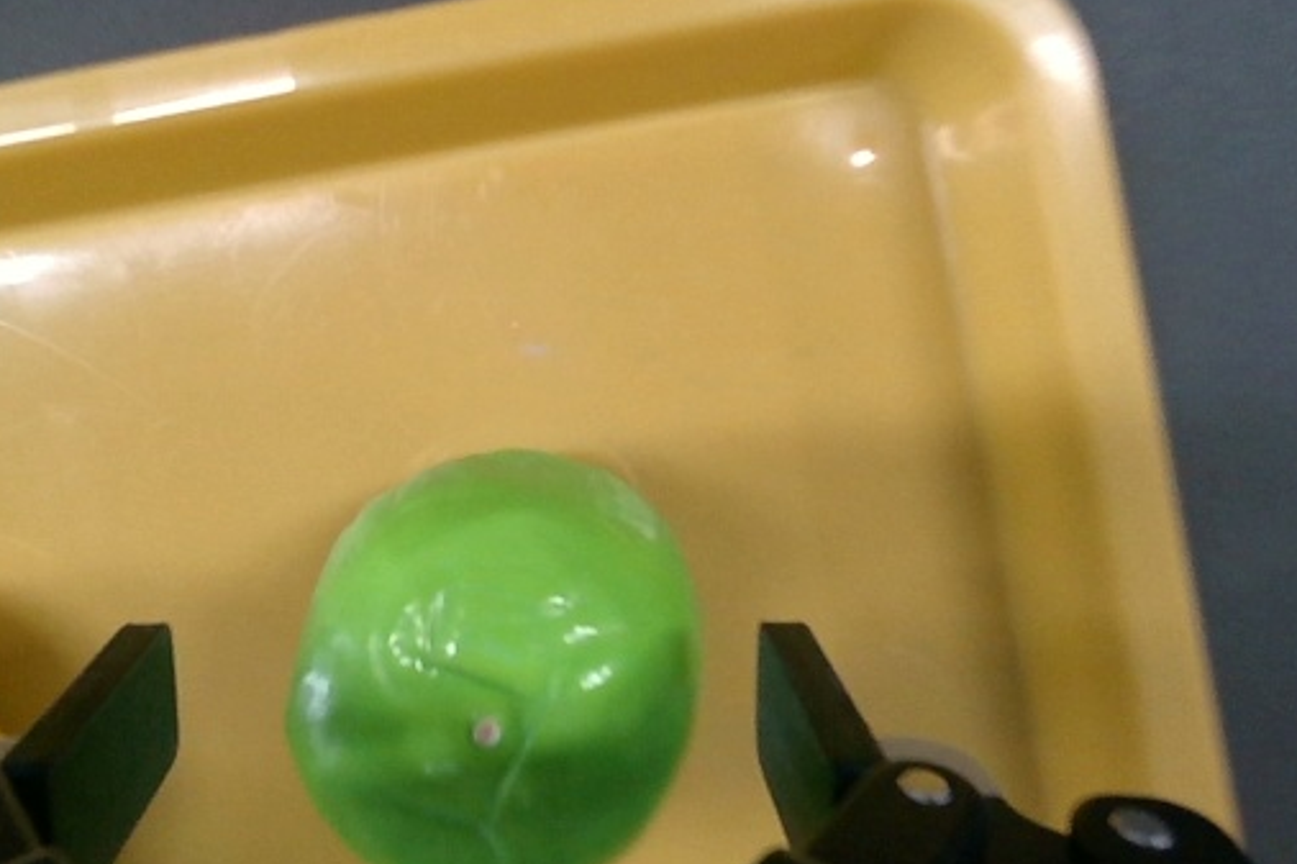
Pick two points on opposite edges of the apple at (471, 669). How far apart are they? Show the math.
Physical span ≈ 6.3 cm
Edges: (307, 628), (692, 725)
Apparent span = sqrt((692 - 307)^2 + (725 - 628)^2) = 397 px
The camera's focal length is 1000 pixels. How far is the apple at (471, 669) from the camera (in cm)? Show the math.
Distance from the camera = focal length * physical span / apparent span = 1000 * 6.3 / 397 = 15.9 cm
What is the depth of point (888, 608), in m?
0.210
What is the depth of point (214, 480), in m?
0.212
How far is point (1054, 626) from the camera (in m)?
0.202
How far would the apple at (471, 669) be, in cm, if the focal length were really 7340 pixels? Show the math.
Distance from the camera = focal length * physical span / apparent span = 7340 * 6.3 / 397 = 116.5 cm
